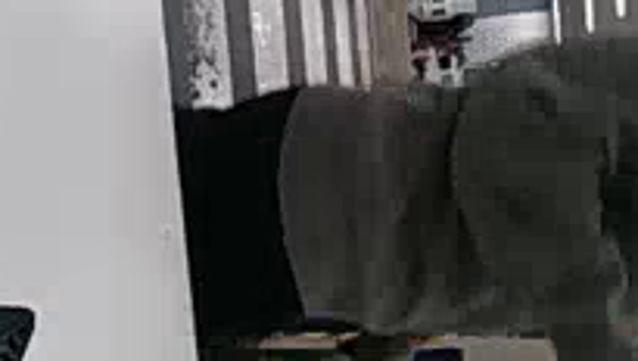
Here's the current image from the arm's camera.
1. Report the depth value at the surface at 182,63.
236 cm.
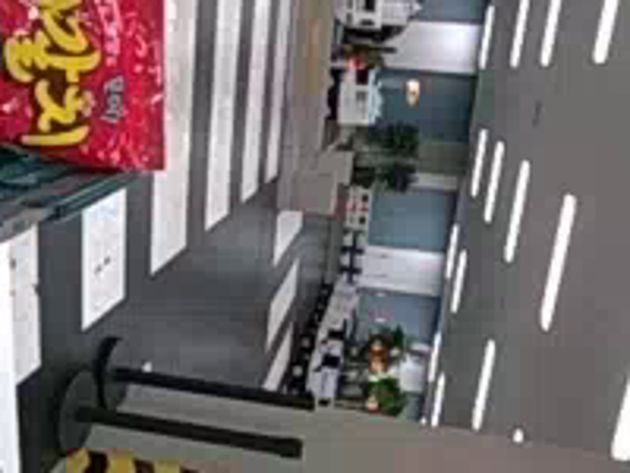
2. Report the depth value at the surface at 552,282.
640 cm.
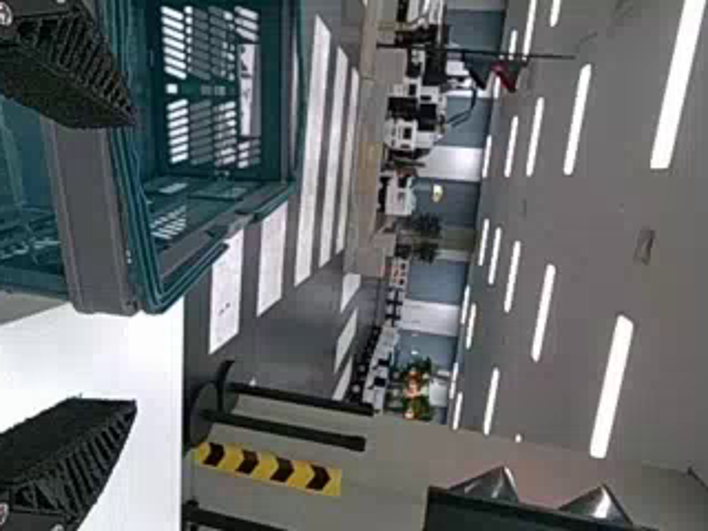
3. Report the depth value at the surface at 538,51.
839 cm.
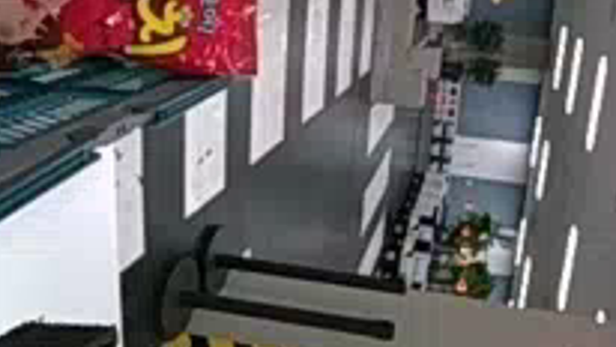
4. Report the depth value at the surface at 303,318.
251 cm.
